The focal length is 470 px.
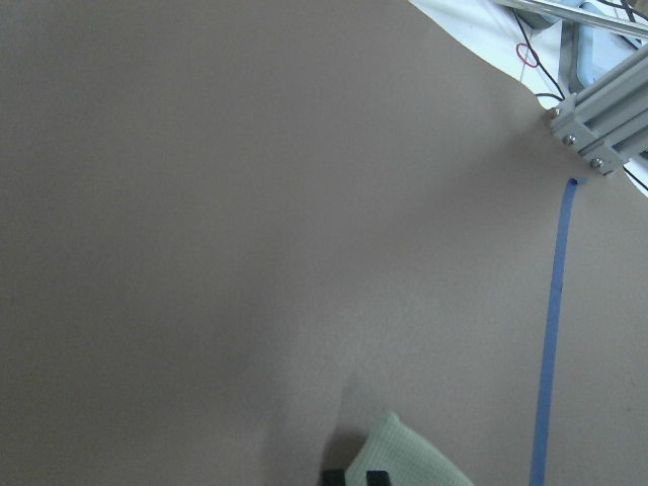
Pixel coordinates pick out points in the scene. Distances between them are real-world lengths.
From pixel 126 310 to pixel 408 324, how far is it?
0.142 metres

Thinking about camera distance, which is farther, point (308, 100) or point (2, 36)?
point (308, 100)

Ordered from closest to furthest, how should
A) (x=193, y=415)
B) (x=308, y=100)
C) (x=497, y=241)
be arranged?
(x=193, y=415) < (x=308, y=100) < (x=497, y=241)

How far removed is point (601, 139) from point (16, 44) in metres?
0.400

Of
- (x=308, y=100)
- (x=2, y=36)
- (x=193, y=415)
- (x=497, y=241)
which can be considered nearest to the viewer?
(x=193, y=415)

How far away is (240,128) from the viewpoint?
0.844 ft

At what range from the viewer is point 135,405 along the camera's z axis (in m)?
0.183

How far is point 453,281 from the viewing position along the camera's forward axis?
28.2 centimetres

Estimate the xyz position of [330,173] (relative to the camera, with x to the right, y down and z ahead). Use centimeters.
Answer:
(0.3, -4.2, 27.3)

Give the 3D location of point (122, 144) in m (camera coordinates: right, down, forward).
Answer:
(-0.096, -0.048, 0.223)

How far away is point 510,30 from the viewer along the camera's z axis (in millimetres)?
671

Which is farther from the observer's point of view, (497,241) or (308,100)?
(497,241)

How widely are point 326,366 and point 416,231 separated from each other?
0.345ft

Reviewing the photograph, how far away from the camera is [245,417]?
20.0 cm

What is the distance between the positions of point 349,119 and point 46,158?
0.560 feet

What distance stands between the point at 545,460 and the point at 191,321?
208mm

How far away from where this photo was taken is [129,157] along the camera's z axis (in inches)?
8.74

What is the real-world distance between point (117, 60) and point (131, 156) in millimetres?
57

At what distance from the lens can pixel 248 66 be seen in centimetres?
27.7

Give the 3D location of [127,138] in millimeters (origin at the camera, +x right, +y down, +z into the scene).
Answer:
(-94, -51, 225)

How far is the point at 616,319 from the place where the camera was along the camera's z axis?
1.116ft

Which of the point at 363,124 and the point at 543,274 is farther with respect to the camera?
the point at 543,274

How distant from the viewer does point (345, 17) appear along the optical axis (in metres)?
0.335
